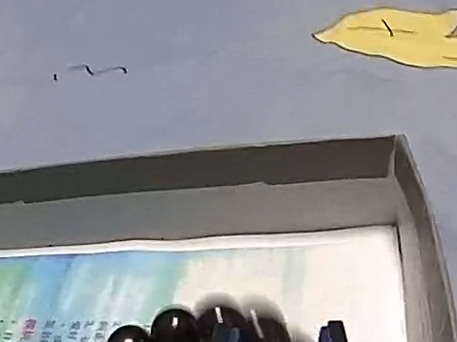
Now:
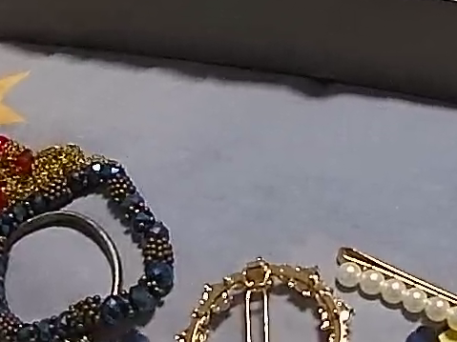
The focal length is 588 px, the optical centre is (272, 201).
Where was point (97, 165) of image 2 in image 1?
out of view
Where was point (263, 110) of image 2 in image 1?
out of view
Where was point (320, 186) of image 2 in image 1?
out of view
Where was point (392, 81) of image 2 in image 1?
out of view
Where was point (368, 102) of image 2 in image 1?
out of view
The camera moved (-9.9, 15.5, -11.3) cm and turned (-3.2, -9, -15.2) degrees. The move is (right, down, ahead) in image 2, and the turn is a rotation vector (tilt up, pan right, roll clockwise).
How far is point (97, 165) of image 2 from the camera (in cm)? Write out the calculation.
Match in image 1: out of view, so can't triangulate
Depth: about 17.2 cm
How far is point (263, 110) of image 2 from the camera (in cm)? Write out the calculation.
Match in image 1: out of view, so can't triangulate
Depth: about 18.5 cm
